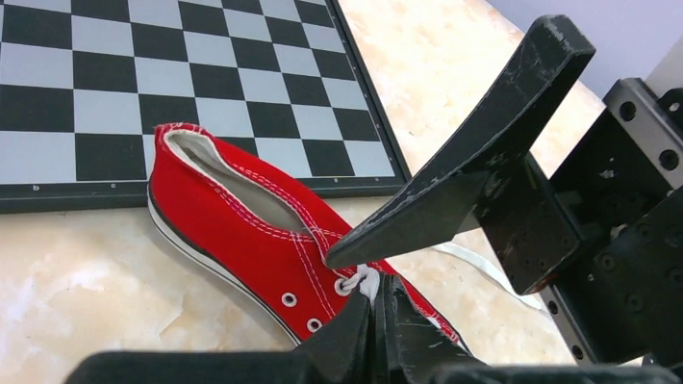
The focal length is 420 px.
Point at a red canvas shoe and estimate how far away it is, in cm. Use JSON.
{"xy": [244, 218], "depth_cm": 20.4}
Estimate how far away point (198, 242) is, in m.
0.217
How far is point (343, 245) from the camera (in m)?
0.169
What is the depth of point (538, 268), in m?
0.171
